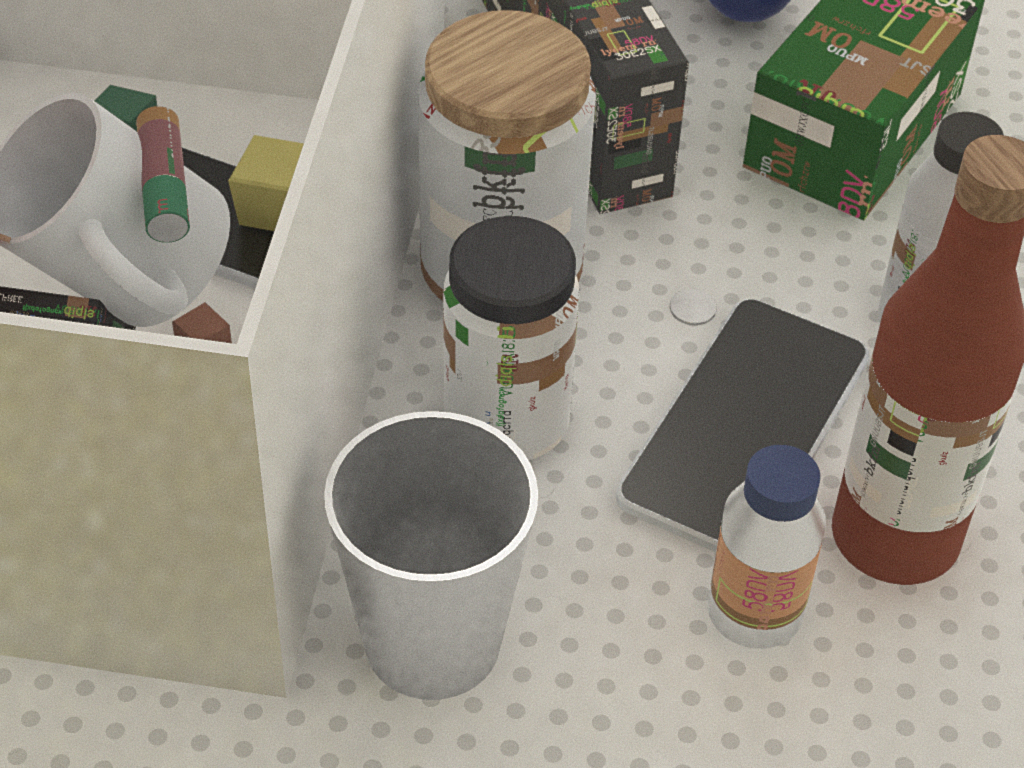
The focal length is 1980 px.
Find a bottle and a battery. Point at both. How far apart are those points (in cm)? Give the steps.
Bottle: pixel (939, 382), depth ≈ 79.1 cm
Battery: pixel (163, 175), depth ≈ 82.9 cm
Difference across the image ≈ 32.8 cm
Depth difference = 82.9 − 79.1 = 3.8 cm
Straight-line distance = √(difference across the image² + depth difference²) = √(32.8² + 3.8²) = 33.0 cm
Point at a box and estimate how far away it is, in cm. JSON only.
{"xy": [858, 95], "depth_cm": 100.9}
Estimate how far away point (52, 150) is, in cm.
87.7
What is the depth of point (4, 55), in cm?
110.6
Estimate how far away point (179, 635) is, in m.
0.823
